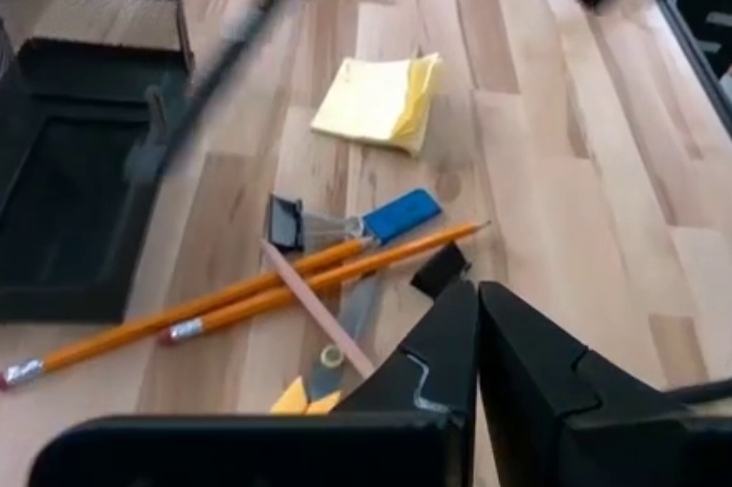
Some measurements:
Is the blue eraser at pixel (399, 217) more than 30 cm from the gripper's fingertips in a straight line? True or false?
False
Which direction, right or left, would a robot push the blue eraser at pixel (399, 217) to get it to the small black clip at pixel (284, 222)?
Left
